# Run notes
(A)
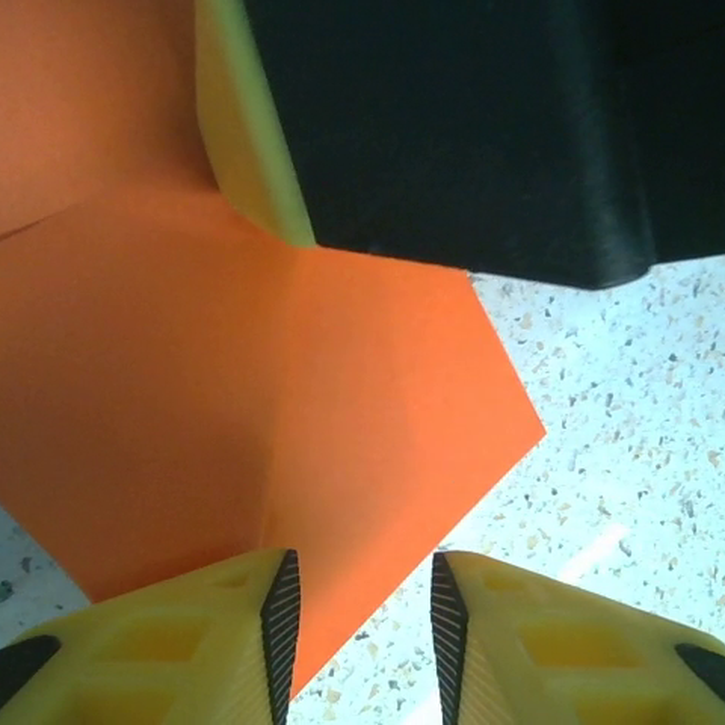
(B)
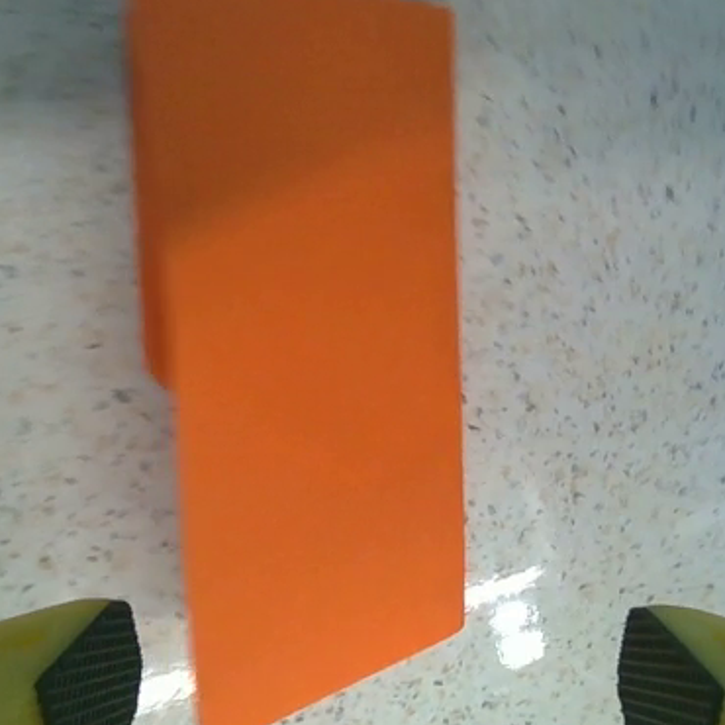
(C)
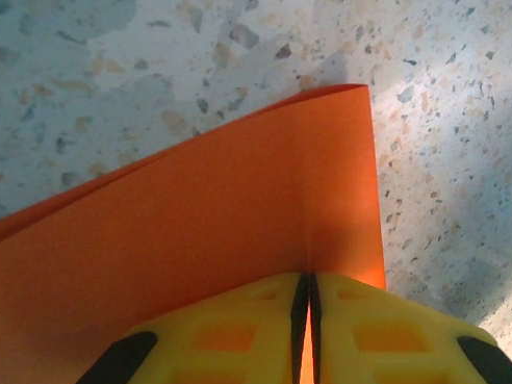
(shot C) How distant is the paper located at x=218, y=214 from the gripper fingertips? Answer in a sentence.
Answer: I'd put it at 3.4 cm.
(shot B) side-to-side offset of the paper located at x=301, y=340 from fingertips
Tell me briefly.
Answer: 2.0 cm to the left.
